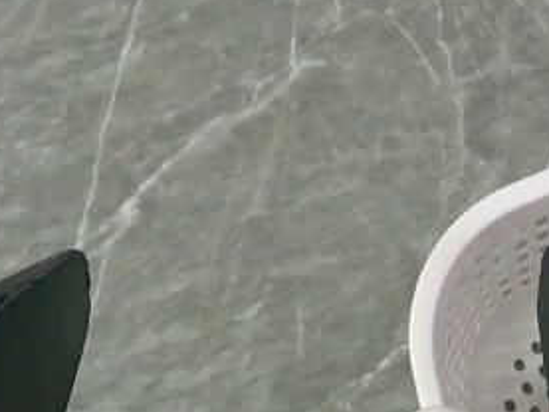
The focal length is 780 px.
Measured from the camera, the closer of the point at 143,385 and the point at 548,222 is the point at 548,222.
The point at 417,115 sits 0.46 metres from the camera.
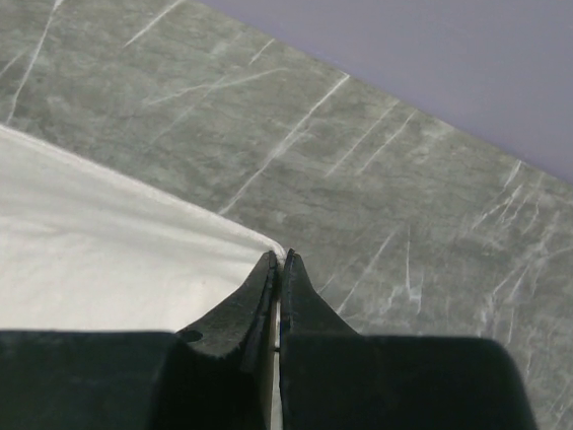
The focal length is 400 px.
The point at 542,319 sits 0.31 metres from the camera.
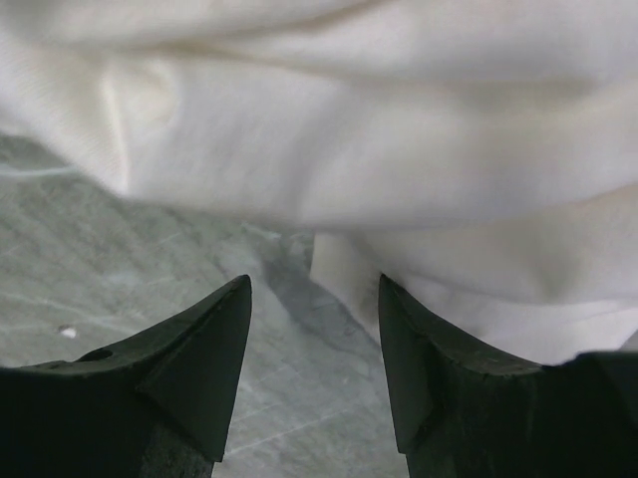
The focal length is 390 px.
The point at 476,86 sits 0.07 metres from the camera.
